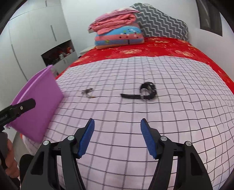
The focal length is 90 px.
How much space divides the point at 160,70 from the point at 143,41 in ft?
2.53

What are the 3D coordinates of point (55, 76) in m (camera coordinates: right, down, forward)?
(-1.019, -0.382, 1.188)

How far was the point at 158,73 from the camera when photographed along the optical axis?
1.410ft

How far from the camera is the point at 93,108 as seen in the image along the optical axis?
0.34 m

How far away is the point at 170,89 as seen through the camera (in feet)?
1.08

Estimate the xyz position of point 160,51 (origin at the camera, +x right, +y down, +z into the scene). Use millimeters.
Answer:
(402, -444, 684)

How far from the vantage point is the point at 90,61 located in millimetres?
781

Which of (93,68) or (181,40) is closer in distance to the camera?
(93,68)

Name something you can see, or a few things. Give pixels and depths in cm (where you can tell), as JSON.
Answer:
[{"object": "thin dark necklace", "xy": [88, 92]}, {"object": "black wristwatch", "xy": [144, 91], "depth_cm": 35.2}]

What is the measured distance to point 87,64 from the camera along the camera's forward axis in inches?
28.37

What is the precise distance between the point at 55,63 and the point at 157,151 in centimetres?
227.9

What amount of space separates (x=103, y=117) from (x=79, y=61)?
89.8 cm

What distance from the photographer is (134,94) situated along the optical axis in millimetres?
327

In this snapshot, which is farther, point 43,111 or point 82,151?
point 43,111

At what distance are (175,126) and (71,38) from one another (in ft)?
8.79

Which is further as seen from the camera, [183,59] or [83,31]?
[83,31]

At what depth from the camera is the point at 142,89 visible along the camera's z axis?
361 mm
